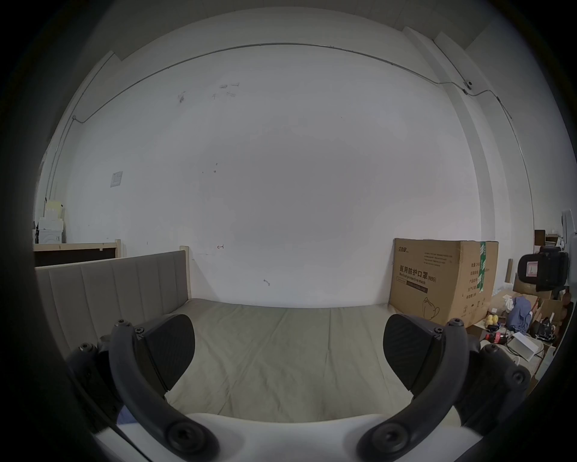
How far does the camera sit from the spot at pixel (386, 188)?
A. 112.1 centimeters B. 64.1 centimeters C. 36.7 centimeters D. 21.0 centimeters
A.
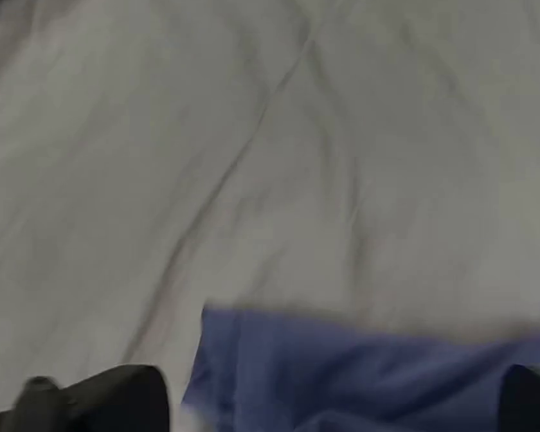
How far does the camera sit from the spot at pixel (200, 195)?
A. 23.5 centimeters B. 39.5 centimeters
A.
